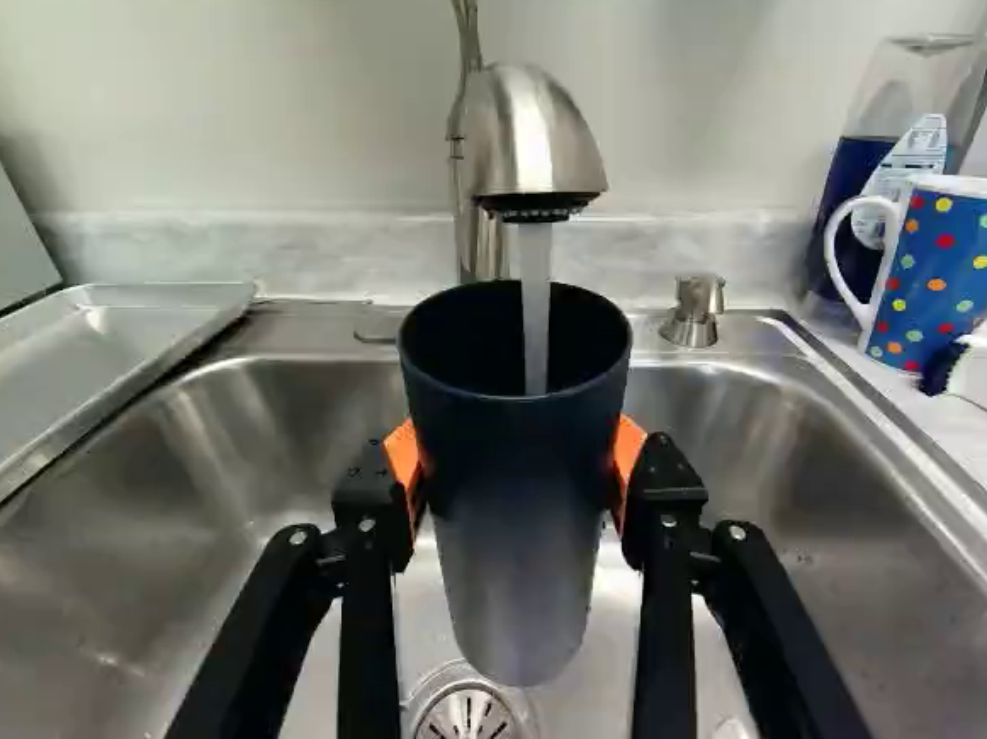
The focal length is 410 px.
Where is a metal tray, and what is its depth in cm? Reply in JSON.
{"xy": [90, 359], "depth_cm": 36.6}
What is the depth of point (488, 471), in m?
0.11
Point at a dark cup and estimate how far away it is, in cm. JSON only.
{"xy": [515, 520], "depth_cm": 11.7}
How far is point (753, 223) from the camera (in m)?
0.41
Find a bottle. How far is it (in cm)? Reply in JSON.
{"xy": [891, 153], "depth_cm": 31.6}
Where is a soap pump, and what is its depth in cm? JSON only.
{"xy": [697, 313], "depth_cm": 36.9}
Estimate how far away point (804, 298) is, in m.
0.43
